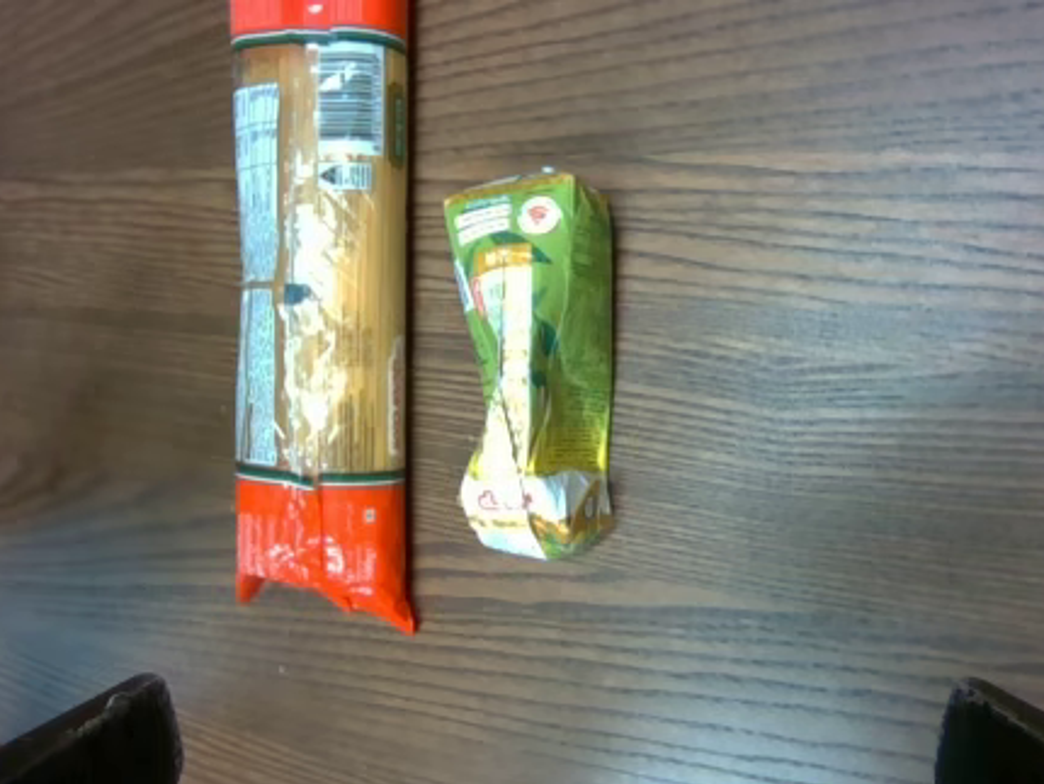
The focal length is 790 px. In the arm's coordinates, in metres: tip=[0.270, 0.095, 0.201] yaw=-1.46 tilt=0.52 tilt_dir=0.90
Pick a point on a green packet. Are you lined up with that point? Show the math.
Green packet: at (530, 219)
Where the gripper would land: (773, 490)
Offset right in the image ≈ -0.080 m
Offset up in the image ≈ 0.096 m
Image right, in the arm's axes = (cos(yaw), sin(yaw)) = (cos(-1.46), sin(-1.46)) = (0.111, -0.994)
Image up, in the arm's axes = (-sin(yaw), cos(yaw)) = (0.994, 0.111)
Move = offset right × image right + offset up × image up = -0.080 × (0.111, -0.994) + 0.096 × (0.994, 0.111) = (0.087, 0.090) m
Goal = tip + move = (0.270, 0.095) + (0.087, 0.090) = (0.357, 0.185) m
Length of the move = √(0.087² + 0.090²) = 0.125 m
Lined up (within 0.02 m)? 0.125 ≥ 0.02, so no
